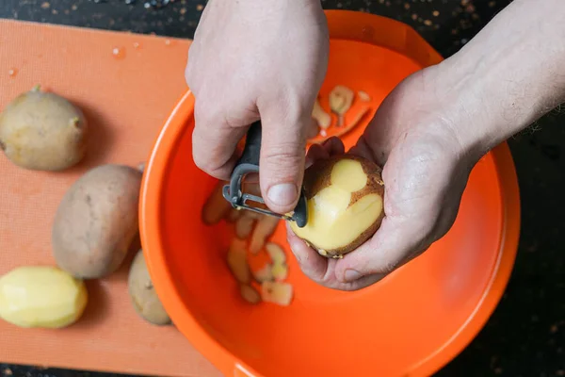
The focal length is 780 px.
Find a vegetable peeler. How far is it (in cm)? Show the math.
Position in the image: (251, 168)
Endpoints: (241, 155), (300, 227)
Apparent size = √((300 − 241)² + (227 − 155)²) = 93 px
Physical size ≈ 6.2 cm
Depth = focal length × physical size / apparent size = 780 × 6.2 / 93 = 52.0 cm
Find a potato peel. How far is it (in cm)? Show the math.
Position in the image: (238, 261)
Endpoints: (234, 238), (243, 283)
Apparent size = √((243 − 234)² + (283 − 238)²) = 46 px
Physical size ≈ 4.0 cm
Depth = focal length × physical size / apparent size = 780 × 4.0 / 46 = 67.8 cm
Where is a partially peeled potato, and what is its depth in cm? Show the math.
Position in the image: (342, 204)
Endpoints: (325, 255), (357, 155)
Apparent size = √((357 − 325)² + (255 − 155)²) = 105 px
Physical size ≈ 7.3 cm
Depth = focal length × physical size / apparent size = 780 × 7.3 / 105 = 54.2 cm
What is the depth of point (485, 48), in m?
0.523
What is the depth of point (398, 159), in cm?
53.8
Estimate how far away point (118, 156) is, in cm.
70.2
